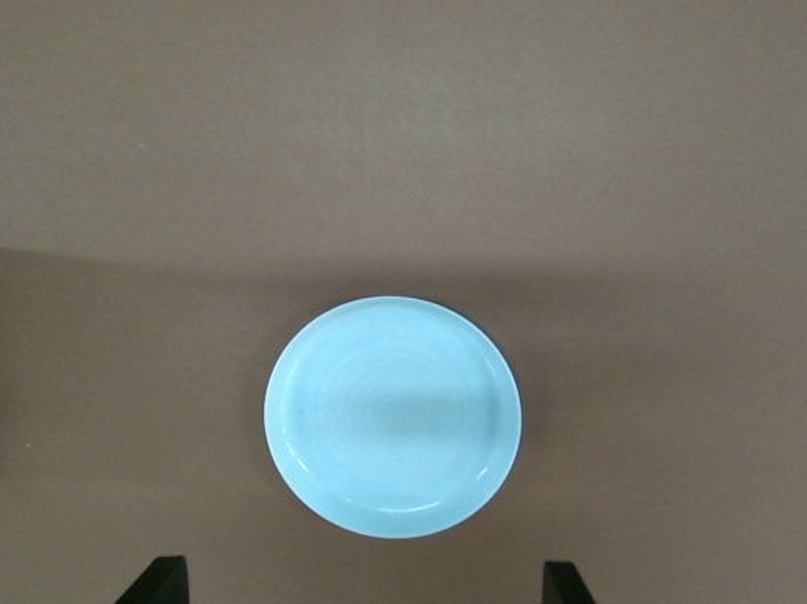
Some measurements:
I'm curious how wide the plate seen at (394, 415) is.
Approx. 18.9 centimetres

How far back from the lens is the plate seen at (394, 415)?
Approx. 44.9 centimetres

